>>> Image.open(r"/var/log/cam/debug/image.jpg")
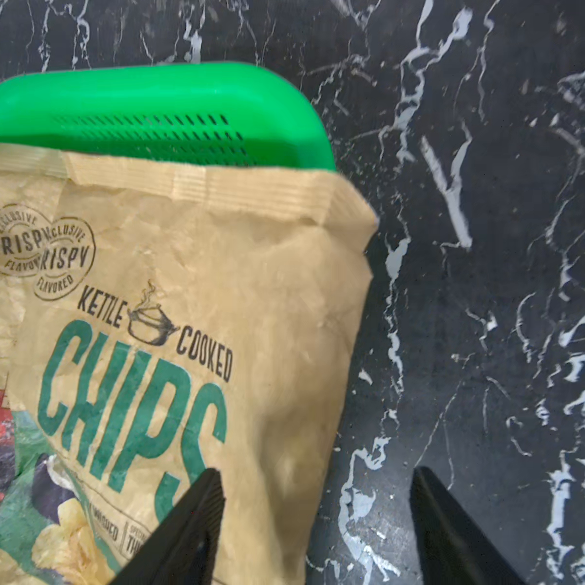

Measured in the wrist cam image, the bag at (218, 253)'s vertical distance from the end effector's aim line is 1.6 in up.
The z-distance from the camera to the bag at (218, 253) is 5.4 in.
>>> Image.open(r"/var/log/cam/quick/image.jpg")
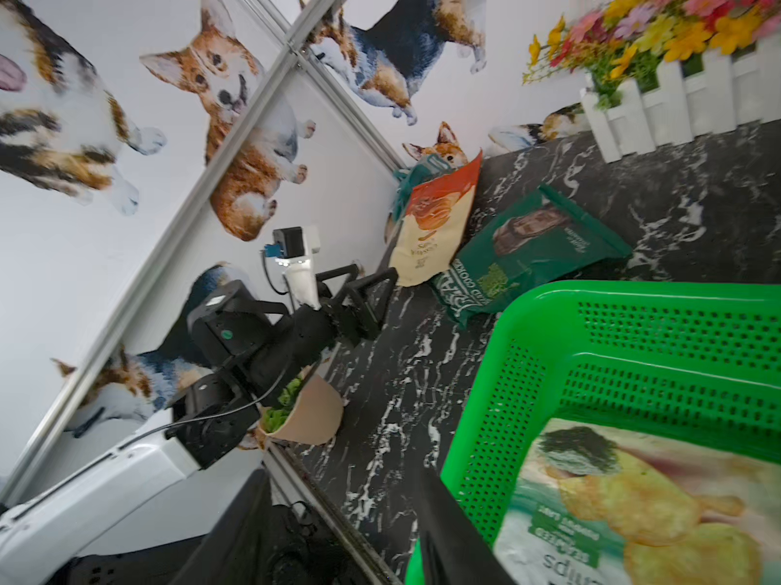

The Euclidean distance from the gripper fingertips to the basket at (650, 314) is 14.5 in.
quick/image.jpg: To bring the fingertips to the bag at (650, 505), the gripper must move 9.5 in right, 6.6 in down and 4.0 in forward.
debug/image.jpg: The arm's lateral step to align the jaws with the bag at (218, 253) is 1.7 in left.
